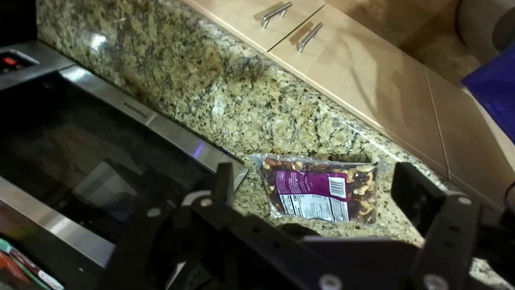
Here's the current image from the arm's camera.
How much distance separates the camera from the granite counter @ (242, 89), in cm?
Around 48.5 cm
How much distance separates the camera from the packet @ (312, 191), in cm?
Around 49.4 cm
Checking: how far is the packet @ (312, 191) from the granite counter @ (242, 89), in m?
Around 0.206 m
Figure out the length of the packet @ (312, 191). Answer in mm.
Around 187 mm
